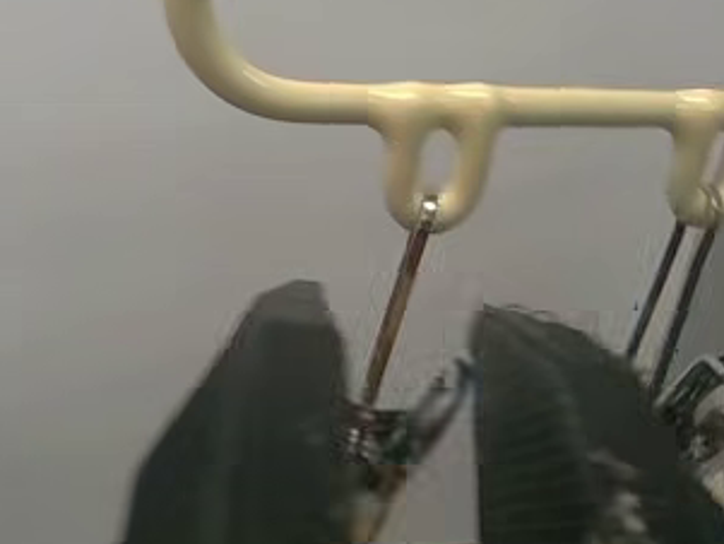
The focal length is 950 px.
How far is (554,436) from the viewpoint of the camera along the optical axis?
0.079 meters

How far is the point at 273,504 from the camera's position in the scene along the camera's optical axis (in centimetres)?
6.7

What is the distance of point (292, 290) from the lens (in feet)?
0.354

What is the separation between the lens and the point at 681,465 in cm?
7.5

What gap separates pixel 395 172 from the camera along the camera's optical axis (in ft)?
0.415

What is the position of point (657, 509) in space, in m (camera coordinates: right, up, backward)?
(0.022, -0.018, -0.071)

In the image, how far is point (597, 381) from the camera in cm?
8.3

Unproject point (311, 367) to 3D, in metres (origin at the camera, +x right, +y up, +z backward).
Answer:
(-0.004, -0.008, -0.082)

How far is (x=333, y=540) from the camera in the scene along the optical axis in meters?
0.066

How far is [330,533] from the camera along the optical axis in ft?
0.218

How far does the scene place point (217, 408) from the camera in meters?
0.077

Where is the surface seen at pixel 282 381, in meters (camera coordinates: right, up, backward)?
(-0.007, -0.009, -0.080)
